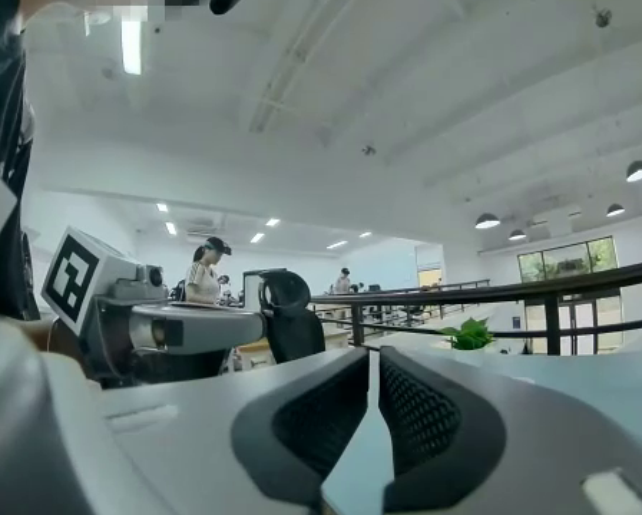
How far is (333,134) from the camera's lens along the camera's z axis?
133.46 inches

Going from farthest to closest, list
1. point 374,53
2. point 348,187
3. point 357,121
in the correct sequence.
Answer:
point 348,187, point 357,121, point 374,53

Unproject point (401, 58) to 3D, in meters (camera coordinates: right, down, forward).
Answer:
(0.849, -2.432, 1.904)

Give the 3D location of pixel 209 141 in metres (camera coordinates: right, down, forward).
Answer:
(-1.647, -1.598, 2.823)

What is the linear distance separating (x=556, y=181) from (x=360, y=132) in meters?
5.400

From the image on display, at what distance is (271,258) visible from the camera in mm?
6216

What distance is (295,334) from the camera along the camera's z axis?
2.906 feet

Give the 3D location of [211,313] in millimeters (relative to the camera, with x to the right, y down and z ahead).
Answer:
(-87, 43, 167)

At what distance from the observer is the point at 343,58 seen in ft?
6.628

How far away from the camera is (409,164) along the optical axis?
4.220m

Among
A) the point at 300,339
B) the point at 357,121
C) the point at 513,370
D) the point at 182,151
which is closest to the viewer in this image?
the point at 513,370

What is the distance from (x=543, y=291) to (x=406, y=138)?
376.7 centimetres

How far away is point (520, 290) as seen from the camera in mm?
692

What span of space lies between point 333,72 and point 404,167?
109.52 inches

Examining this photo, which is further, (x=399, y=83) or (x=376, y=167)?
(x=376, y=167)

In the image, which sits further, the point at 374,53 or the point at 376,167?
the point at 376,167

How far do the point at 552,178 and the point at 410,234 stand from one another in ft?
13.480

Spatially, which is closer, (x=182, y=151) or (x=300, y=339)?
(x=300, y=339)

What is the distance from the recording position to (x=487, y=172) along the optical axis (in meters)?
3.912

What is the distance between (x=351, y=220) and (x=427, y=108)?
7.769ft

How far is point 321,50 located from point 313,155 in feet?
5.777

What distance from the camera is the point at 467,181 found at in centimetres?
444.0

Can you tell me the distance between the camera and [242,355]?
4.249 feet
